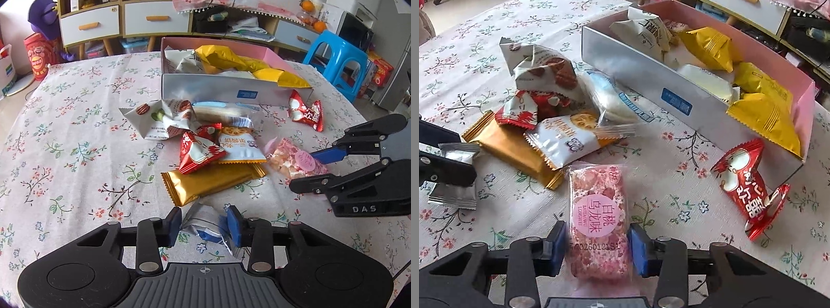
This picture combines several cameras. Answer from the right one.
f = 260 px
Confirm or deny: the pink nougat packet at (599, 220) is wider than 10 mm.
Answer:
yes
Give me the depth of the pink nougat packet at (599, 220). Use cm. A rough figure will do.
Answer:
13
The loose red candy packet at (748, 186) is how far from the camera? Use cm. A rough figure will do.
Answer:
16
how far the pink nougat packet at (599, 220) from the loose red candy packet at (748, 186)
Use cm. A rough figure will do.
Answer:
11
